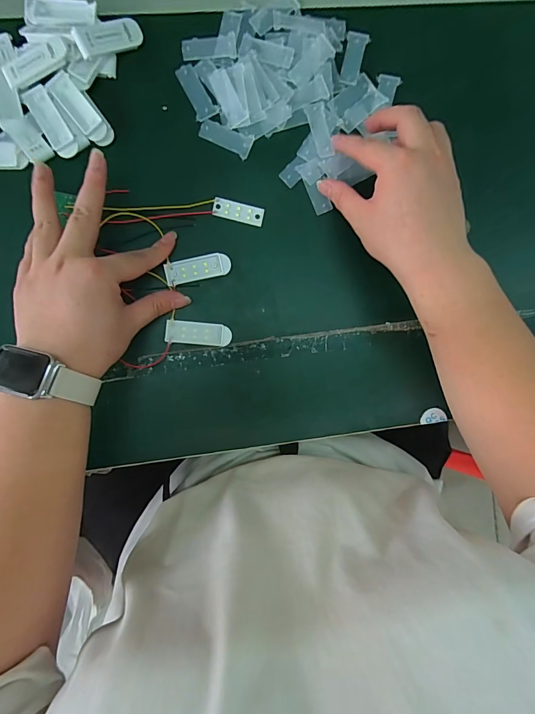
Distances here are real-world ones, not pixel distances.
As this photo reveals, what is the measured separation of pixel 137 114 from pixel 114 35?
5.8 centimetres

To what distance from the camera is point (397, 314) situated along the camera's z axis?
13.94 inches

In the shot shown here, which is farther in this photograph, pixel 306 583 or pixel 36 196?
pixel 36 196

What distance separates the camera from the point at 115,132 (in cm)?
32.5

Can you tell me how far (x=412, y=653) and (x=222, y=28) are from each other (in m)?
0.473

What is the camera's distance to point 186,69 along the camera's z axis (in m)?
0.328

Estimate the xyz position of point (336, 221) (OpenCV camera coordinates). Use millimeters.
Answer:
(65, -127, 346)

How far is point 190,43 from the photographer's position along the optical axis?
12.83 inches

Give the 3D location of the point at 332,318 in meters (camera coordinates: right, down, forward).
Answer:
(0.061, -0.036, 0.348)

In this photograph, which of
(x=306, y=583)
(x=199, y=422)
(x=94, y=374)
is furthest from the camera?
(x=199, y=422)

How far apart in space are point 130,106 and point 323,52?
0.590 ft

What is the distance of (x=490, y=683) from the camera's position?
0.517ft

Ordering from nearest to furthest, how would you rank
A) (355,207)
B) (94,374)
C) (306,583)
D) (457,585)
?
(457,585) < (306,583) < (94,374) < (355,207)

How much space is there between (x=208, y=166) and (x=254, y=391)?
0.691ft

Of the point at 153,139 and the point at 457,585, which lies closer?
the point at 457,585

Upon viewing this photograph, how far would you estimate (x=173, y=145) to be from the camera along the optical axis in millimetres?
332

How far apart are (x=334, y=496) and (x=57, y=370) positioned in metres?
0.229

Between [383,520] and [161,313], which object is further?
[161,313]

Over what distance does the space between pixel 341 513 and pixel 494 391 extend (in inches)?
5.92

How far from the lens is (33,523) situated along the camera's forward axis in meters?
0.248

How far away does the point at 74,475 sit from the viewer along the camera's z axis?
0.892 feet

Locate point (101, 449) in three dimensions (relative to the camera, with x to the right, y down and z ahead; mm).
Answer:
(-149, 83, 330)

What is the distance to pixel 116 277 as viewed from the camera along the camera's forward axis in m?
0.281
